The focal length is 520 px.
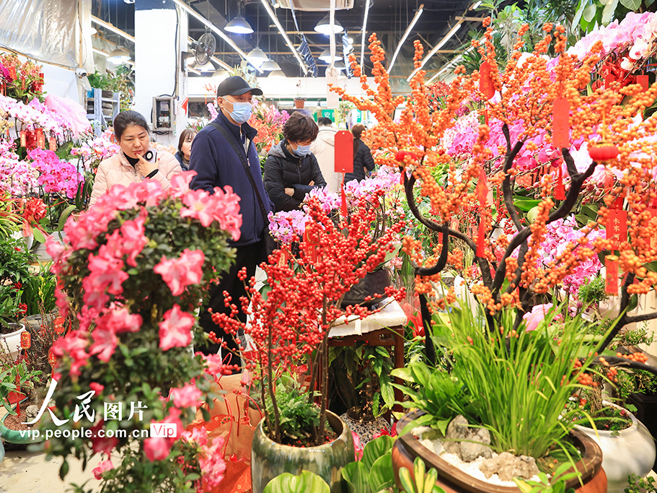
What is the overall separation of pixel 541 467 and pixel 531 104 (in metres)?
0.80

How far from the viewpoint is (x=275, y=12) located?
12.1 m

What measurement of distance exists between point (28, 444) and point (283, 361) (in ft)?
4.98

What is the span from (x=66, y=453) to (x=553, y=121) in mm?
1113

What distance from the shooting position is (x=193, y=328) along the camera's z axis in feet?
3.05

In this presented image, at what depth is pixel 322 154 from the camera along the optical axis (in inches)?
199

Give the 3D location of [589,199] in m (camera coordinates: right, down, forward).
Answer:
(0.99, -0.18, 1.97)

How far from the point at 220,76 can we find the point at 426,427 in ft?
55.7

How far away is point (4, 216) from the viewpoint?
356 cm

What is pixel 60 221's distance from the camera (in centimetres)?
376

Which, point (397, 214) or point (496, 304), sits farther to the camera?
point (397, 214)

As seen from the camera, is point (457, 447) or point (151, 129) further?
point (151, 129)

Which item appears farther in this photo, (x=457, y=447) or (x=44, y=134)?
(x=44, y=134)

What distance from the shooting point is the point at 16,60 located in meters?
4.44

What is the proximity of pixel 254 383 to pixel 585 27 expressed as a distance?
6.84ft

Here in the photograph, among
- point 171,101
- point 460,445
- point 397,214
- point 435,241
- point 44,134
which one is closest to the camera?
point 460,445

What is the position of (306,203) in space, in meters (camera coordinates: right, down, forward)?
(-0.12, -0.23, 2.84)

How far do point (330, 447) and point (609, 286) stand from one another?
0.81m

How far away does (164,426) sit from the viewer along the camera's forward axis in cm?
79

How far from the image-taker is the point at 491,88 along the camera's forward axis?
132 centimetres

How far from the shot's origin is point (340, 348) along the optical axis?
238 centimetres

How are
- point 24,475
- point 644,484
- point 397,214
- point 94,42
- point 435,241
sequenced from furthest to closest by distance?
point 94,42
point 435,241
point 397,214
point 24,475
point 644,484

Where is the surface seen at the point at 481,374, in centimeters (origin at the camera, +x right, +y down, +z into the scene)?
(32, 27, 109)
